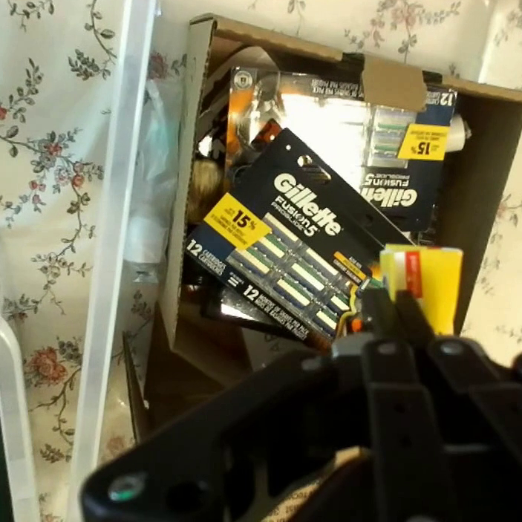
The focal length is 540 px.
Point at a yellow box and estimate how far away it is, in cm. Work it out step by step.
Pixel: (443, 284)
Endpoints: (386, 284), (458, 292)
Size in the image = √((458 − 386)² + (292 − 284)²) = 72 px
True size ≈ 2.2 cm
Depth = focal length × true size / size in the image = 540 × 2.2 / 72 = 16.5 cm
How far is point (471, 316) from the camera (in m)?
0.640
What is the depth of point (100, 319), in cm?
23.0
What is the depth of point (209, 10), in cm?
44.9
